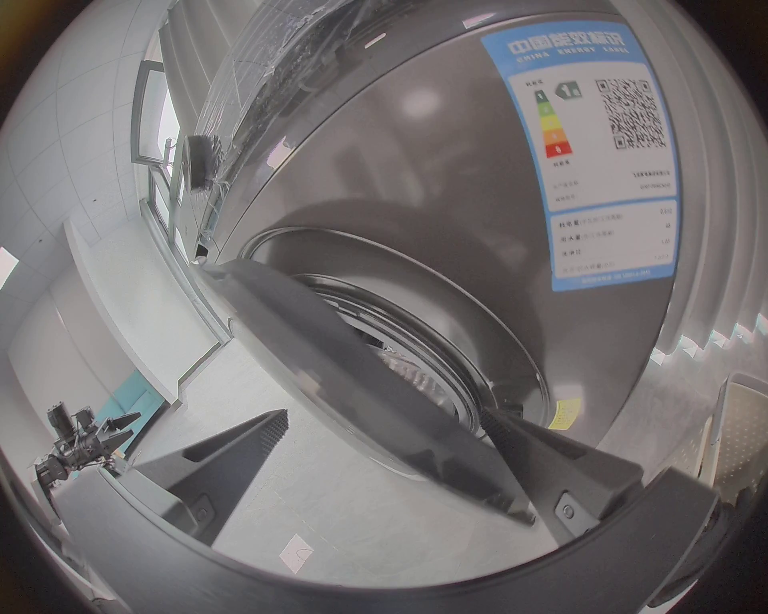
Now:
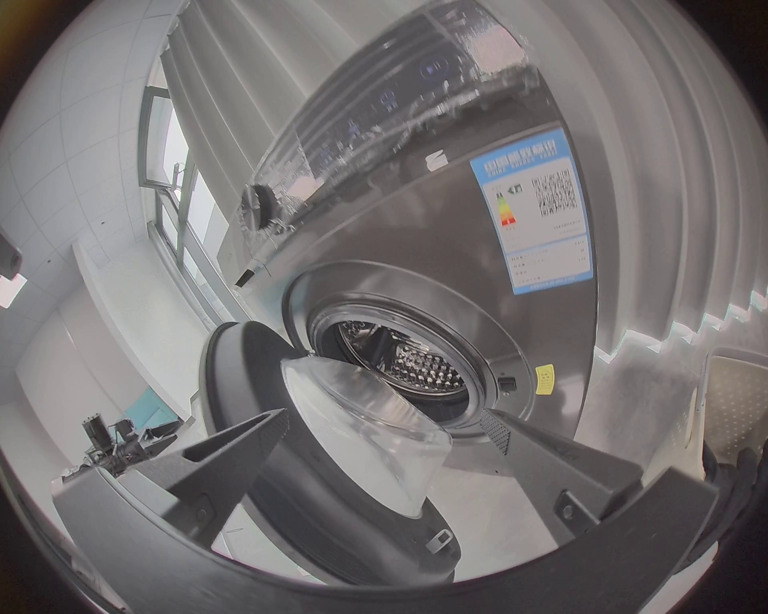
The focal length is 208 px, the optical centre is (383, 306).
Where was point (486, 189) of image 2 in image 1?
[515, 84]
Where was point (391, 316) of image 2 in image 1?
[356, 312]
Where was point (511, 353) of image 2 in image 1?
[524, 377]
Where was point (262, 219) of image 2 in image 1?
[194, 177]
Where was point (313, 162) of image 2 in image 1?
[242, 85]
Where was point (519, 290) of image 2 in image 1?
[562, 285]
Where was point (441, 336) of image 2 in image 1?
[427, 345]
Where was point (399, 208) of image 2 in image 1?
[355, 127]
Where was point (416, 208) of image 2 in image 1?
[383, 123]
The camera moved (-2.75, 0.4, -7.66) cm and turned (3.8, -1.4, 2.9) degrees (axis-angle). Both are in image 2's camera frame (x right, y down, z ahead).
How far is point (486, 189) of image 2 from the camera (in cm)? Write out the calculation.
Same point in image 1: (515, 84)
Lens distortion: too large to triangulate
Depth by eye: about 12.2 cm
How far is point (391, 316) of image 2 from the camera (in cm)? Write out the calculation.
Same point in image 1: (356, 312)
Lens distortion: small
With the camera's turn undone = (356, 312) rotated by (-3.8, 1.4, -2.9) degrees = (362, 327)
Parallax in x = 362 - 391 = -29 px
Pixels from centre = 362 - 383 = -21 px
Depth = (focal length * move right - pixels from centre * move ahead) / parallax = (208 * (-2.75) - (-21) * (-7.66)) / (-29) = (-572 - 160.86) / (-29) = -732.86 / (-29) = 25.3 cm
